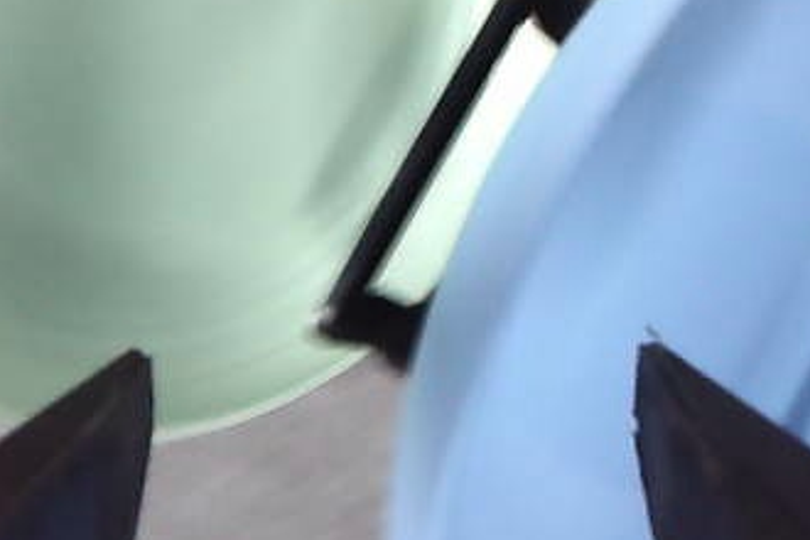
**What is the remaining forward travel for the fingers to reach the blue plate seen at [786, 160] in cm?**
about 10.4 cm

